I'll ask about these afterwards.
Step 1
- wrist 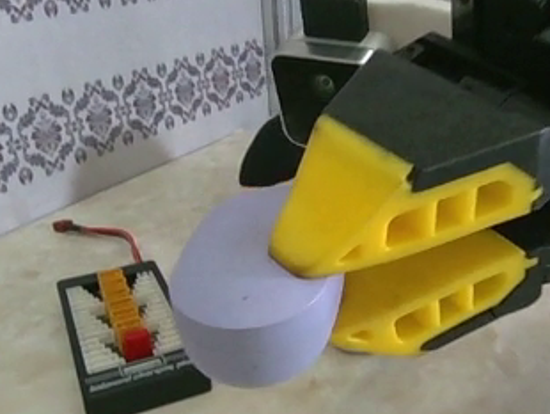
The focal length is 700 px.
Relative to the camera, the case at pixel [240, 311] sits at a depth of 16 centimetres.
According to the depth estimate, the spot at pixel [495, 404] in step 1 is 36 centimetres from the camera.
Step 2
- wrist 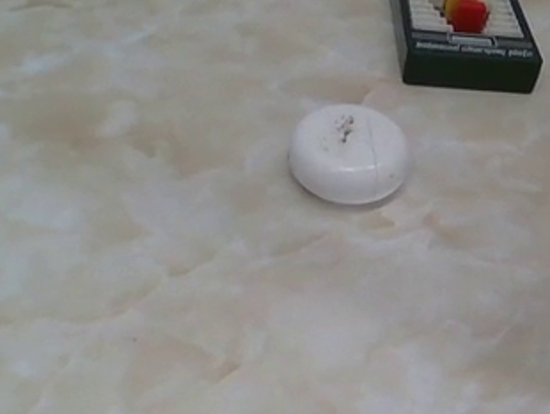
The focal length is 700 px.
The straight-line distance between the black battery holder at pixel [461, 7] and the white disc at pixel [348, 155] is 13 centimetres.
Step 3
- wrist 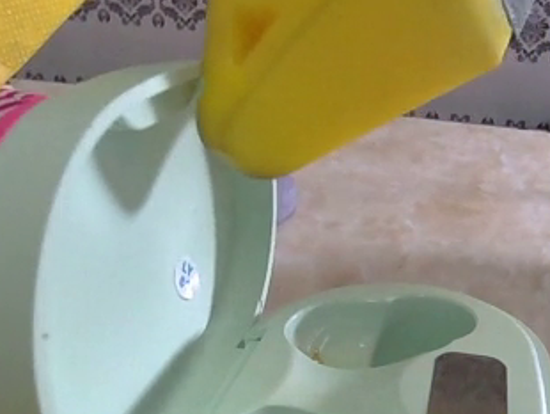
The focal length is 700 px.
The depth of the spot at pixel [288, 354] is 8 centimetres.
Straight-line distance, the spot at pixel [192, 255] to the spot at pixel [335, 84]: 3 centimetres.
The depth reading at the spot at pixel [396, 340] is 10 centimetres.
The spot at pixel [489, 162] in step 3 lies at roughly 57 centimetres from the camera.
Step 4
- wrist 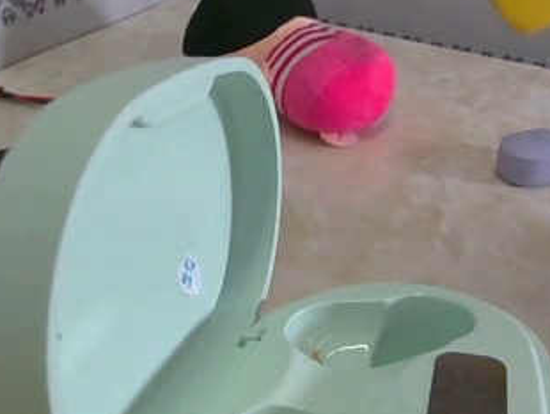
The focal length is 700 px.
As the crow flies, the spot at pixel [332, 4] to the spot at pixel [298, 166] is 40 centimetres.
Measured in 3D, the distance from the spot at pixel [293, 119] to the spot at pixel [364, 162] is 6 centimetres.
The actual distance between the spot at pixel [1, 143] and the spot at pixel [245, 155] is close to 47 centimetres.
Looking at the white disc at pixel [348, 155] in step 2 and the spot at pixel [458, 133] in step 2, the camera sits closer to the white disc at pixel [348, 155] in step 2.
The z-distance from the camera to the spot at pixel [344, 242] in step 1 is 16 centimetres.
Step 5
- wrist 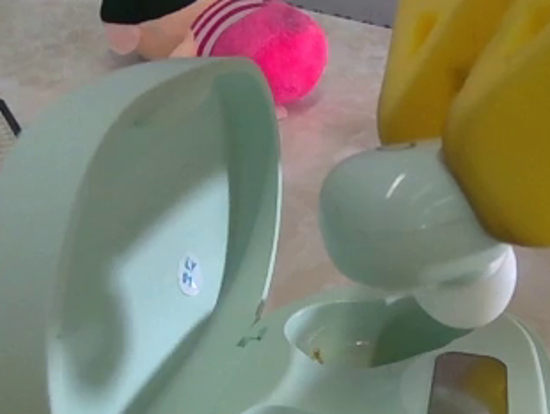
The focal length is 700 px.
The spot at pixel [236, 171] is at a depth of 10 centimetres.
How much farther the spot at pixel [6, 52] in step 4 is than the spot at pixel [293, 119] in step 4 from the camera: 13 centimetres.
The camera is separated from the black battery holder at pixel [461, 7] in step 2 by 35 centimetres.
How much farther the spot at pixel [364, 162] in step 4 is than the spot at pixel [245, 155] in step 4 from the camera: 39 centimetres.
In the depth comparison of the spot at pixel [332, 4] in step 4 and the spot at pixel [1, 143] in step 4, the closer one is the spot at pixel [1, 143] in step 4.
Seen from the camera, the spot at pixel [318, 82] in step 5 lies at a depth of 51 centimetres.
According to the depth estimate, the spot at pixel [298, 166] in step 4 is 49 centimetres from the camera.
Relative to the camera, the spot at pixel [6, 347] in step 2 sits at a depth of 23 centimetres.
